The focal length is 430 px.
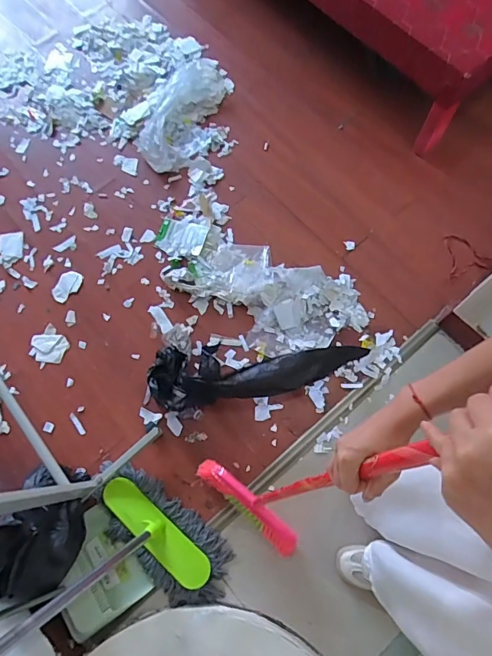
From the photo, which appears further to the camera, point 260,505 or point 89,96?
point 89,96

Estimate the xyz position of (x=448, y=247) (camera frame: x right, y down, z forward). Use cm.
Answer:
(65.3, -25.8, 139.5)

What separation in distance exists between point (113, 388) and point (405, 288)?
3.176 ft

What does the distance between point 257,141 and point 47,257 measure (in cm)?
83.7

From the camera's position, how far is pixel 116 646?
1.019 meters

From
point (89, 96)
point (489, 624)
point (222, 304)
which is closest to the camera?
point (489, 624)

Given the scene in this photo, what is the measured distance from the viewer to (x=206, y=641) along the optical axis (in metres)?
1.043

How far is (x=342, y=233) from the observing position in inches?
55.73

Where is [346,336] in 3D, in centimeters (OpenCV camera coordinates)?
(30.7, 2.5, 132.7)

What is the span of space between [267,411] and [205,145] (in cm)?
95.7

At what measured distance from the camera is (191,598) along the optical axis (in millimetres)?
1102

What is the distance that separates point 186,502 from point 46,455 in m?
0.395

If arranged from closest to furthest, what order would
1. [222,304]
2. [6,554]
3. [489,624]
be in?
[489,624]
[6,554]
[222,304]

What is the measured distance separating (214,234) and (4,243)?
71.2cm

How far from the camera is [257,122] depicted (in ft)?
5.222

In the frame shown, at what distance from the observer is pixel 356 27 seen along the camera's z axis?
4.541 feet

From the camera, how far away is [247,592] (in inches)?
44.42

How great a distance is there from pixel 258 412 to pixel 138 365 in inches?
15.53

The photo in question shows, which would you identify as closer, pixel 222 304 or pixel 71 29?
pixel 222 304

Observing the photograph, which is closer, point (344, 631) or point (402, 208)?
point (344, 631)

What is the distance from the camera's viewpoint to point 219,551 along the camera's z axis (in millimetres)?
1155

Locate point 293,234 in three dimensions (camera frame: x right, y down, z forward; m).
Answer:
(0.158, -0.307, 1.427)

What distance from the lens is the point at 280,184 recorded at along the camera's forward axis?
1482 millimetres
